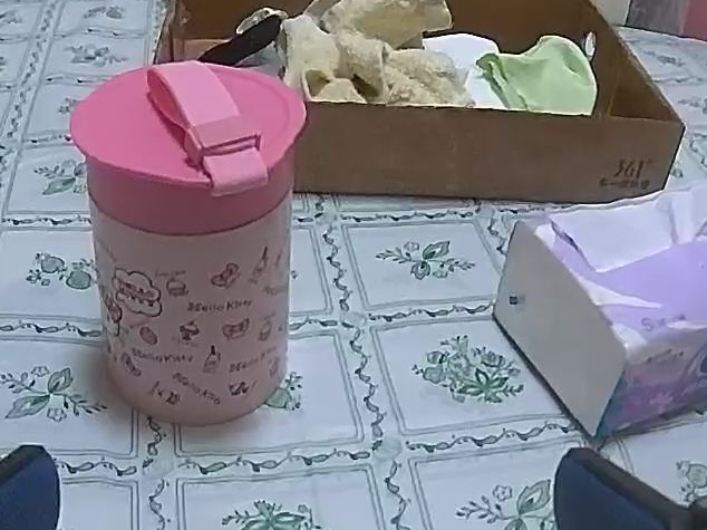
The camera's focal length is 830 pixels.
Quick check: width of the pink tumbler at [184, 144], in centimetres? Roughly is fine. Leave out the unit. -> 8
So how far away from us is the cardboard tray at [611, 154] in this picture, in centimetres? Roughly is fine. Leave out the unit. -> 50
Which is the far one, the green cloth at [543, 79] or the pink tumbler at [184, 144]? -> green cloth
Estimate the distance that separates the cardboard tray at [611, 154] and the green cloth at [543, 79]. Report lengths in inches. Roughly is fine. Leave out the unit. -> 3
